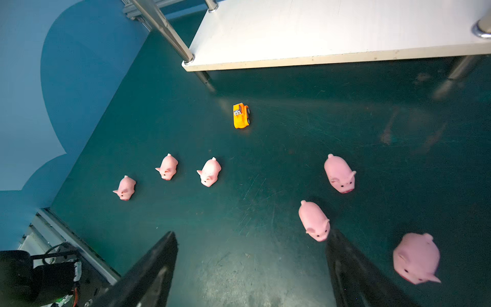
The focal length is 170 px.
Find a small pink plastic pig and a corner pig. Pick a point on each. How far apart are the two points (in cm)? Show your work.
Small pink plastic pig: at (416, 254), depth: about 17.8 cm
Corner pig: at (167, 171), depth: about 35.6 cm
Gap across the image: about 34.2 cm
Depth gap = 35.6 - 17.8 = 17.8 cm
Straight-line distance = sqrt(gap across the image^2 + depth gap^2) = sqrt(34.2^2 + 17.8^2) = 38.6 cm
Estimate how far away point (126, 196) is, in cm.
38.5
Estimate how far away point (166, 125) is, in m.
0.44
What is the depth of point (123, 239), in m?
0.36
